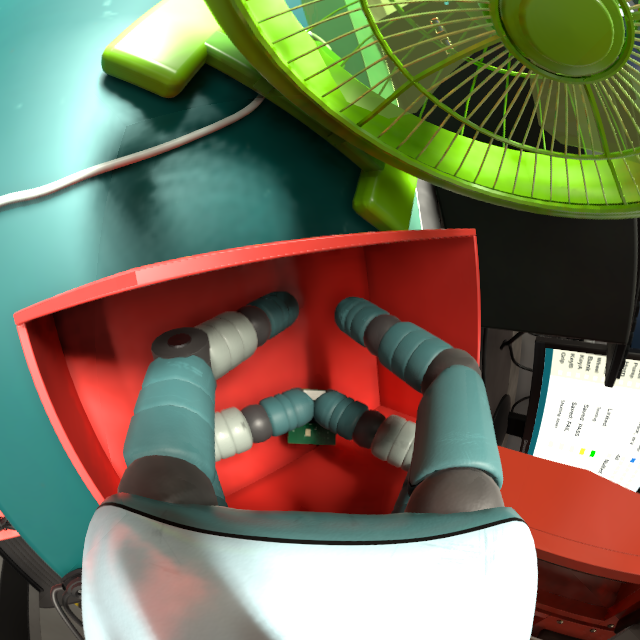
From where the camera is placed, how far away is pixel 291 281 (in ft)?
0.433

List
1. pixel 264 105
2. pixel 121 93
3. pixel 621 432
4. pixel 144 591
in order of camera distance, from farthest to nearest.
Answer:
pixel 621 432
pixel 264 105
pixel 121 93
pixel 144 591

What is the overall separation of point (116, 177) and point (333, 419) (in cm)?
12.8

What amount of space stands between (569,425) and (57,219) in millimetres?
570

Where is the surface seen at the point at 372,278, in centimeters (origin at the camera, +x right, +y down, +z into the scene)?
(3.0, -2.4, 16.1)

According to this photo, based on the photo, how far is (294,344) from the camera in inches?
5.36

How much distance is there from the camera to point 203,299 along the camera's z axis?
0.107m

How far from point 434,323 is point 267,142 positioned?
0.122 m

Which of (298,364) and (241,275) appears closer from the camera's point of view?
(241,275)

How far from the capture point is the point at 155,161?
8.8 cm

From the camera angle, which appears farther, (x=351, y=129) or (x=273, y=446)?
(x=273, y=446)

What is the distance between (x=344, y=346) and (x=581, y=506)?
189mm

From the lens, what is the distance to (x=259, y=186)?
119mm

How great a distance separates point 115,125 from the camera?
7.4 centimetres

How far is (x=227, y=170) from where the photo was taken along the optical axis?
0.356 feet

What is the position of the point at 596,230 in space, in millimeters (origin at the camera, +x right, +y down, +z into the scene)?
(182, -59, 119)

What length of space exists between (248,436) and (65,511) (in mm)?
98

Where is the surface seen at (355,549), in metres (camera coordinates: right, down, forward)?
(0.004, 0.027, 0.026)

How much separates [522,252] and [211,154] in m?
0.209

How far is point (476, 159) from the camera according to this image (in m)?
0.118

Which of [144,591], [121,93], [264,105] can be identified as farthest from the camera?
[264,105]

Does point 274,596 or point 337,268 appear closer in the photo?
point 274,596

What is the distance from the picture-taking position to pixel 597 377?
0.817 ft
